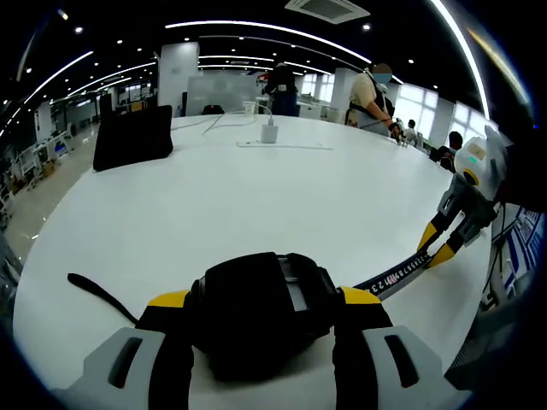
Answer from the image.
Q1. Estimate how far from the lens the surface at (x=348, y=282) is. [centimetres]
A1. 16.8 cm

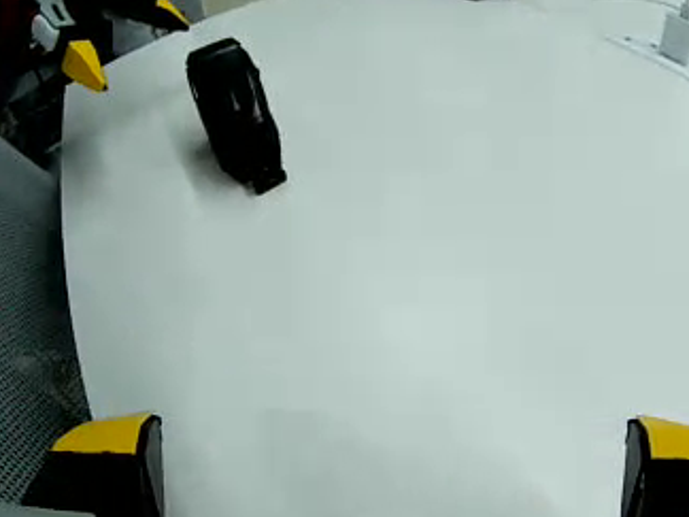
Q2. Estimate how far from the lens the surface at (x=536, y=115) is. [centimetres]
A2. 30.6 cm

